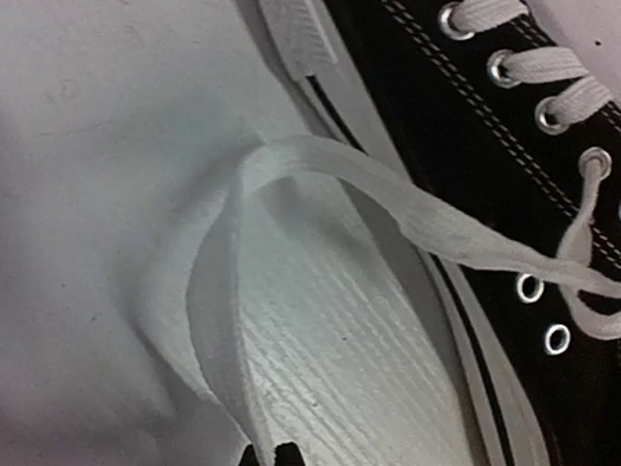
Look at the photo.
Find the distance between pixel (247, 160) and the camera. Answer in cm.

Close to 11.7 cm.

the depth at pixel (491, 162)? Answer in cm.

It's about 10.8 cm away.

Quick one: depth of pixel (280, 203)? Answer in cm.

That's 12.1 cm.

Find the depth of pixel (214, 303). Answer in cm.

Around 10.9 cm.

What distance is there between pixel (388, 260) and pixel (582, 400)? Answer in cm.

About 7.1 cm apart.

